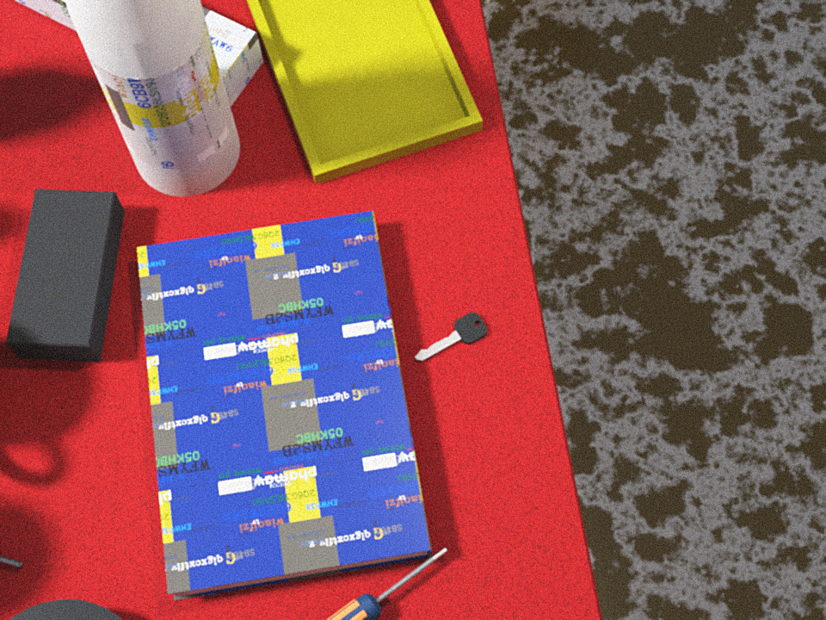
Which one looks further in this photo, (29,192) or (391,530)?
(29,192)

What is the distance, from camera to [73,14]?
2.507 feet

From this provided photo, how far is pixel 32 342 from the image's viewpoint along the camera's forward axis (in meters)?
0.856

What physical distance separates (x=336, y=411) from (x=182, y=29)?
0.838 ft

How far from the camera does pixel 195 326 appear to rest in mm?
868

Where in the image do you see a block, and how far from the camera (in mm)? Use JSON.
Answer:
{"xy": [66, 275], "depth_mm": 874}

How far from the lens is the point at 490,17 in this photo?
2.027 meters

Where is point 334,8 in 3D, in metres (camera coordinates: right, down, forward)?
(-0.059, -0.227, 0.988)

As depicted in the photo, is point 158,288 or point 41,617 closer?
point 41,617

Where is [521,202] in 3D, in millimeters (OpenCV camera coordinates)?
(158, -155, 1899)

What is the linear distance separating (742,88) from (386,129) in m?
1.161

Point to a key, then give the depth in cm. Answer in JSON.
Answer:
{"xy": [461, 333], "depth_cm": 88.0}

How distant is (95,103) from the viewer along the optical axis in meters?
0.963

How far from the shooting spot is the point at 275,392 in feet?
2.783

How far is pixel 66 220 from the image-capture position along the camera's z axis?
35.07 inches

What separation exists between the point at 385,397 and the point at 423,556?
4.08 inches

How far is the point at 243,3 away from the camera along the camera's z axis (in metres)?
0.995

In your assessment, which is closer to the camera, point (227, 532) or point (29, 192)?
point (227, 532)

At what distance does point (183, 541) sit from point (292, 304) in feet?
0.559
